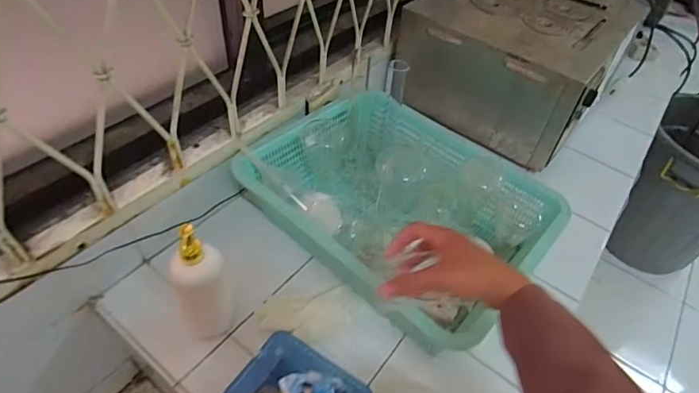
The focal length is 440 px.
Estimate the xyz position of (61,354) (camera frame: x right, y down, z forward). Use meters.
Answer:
(-0.448, 0.245, 0.725)

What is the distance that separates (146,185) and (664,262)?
6.238 ft

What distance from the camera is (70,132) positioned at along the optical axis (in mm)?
552

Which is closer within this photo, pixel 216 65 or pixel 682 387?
pixel 216 65

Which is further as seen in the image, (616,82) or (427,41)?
(616,82)

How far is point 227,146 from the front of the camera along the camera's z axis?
744mm

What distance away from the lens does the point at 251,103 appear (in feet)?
2.69

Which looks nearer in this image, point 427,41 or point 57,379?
point 57,379

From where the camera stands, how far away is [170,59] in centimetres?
58.0

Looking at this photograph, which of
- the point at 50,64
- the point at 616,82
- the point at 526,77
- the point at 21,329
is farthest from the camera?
the point at 616,82

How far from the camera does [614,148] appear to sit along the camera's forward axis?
0.98 metres

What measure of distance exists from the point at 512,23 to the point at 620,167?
1.343ft

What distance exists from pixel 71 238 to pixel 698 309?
6.689ft

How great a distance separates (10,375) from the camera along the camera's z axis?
672 mm

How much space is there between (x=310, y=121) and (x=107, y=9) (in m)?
0.40

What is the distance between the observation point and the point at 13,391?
68.7cm

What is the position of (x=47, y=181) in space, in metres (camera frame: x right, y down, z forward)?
(-0.398, -0.021, 0.607)

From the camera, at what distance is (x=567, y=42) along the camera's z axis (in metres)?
0.90

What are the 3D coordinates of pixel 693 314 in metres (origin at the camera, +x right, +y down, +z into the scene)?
(1.324, 0.454, 1.660)

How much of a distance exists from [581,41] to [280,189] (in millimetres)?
692

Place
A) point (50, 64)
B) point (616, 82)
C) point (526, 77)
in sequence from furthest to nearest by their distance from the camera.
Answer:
1. point (616, 82)
2. point (526, 77)
3. point (50, 64)

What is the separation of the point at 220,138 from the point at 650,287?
5.938ft

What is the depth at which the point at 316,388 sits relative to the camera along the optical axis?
556mm
